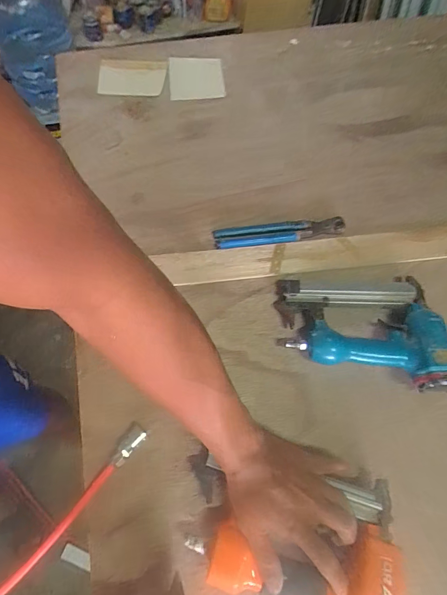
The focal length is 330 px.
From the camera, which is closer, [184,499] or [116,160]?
[184,499]

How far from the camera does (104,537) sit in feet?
1.246

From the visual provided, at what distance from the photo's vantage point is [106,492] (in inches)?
15.83

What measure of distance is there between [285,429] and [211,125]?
0.588 meters

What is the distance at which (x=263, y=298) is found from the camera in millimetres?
519

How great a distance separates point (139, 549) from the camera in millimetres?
376

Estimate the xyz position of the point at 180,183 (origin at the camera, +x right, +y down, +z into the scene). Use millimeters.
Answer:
(-80, -211, 615)

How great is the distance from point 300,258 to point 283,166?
0.676 ft

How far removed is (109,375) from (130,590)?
0.775ft

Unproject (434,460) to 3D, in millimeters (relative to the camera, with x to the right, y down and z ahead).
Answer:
(272, 211, 430)

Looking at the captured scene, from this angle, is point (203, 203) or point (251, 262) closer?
point (251, 262)

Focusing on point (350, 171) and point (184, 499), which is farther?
point (350, 171)

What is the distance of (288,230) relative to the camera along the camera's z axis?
0.567 m

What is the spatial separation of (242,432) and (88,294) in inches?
8.66

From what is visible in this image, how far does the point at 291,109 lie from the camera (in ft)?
2.260

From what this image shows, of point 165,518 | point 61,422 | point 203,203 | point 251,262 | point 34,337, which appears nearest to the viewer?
point 165,518

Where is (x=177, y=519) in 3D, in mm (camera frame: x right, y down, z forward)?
(-54, 259, 389)

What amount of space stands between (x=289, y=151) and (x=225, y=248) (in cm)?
26.3

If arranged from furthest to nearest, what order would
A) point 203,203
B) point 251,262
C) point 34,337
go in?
point 34,337
point 203,203
point 251,262

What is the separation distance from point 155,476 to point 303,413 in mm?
204

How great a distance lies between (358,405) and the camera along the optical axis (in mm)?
457

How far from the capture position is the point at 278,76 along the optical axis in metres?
0.747

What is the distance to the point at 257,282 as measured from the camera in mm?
529
